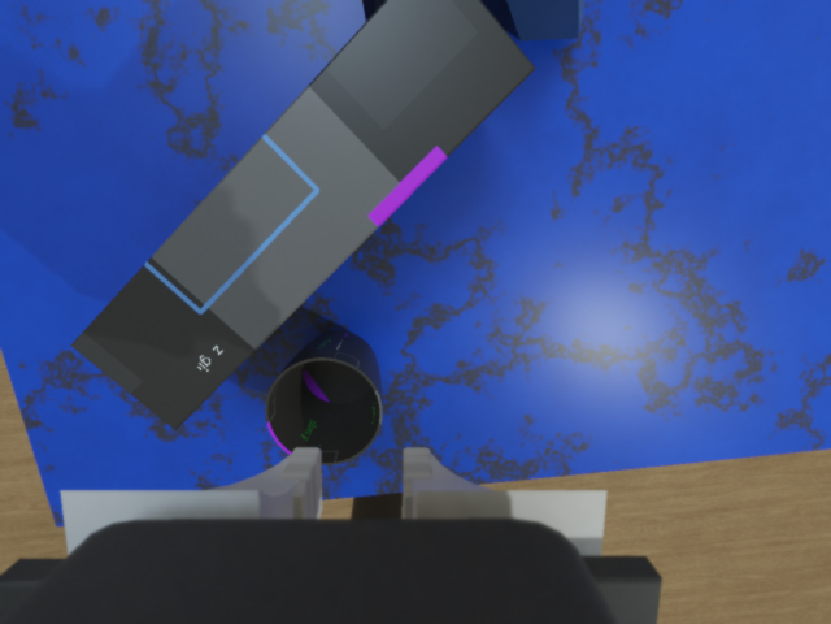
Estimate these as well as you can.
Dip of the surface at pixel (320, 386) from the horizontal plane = 1°
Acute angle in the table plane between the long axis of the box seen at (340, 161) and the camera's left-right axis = 44°
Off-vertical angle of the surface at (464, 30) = 90°
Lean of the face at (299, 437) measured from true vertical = 2°
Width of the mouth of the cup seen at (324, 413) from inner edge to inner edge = 53 millimeters
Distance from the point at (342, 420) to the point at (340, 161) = 160 millimeters
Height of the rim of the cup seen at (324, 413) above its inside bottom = 60 millimeters
